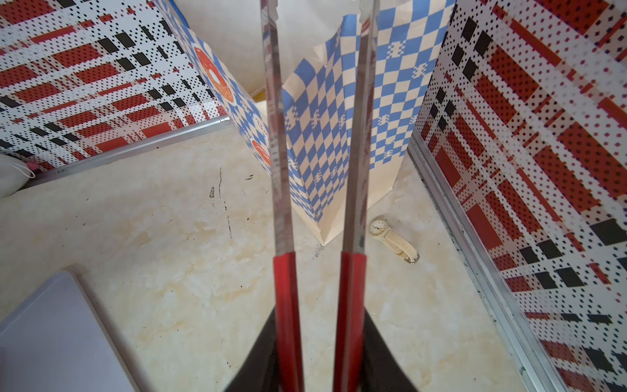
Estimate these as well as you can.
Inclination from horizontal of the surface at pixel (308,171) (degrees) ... 88
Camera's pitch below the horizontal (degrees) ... 64
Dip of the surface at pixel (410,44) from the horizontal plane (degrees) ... 88
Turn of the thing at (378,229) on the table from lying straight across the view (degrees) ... 52
